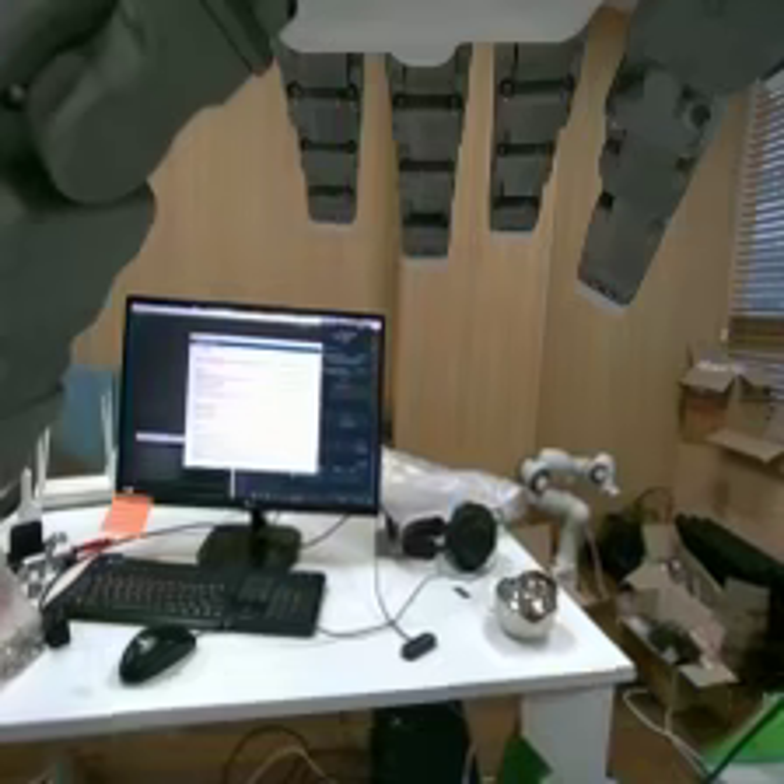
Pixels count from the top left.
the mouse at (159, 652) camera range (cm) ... 69.0
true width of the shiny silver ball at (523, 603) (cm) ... 10.6
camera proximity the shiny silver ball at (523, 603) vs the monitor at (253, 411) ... shiny silver ball
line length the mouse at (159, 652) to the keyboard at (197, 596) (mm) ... 152
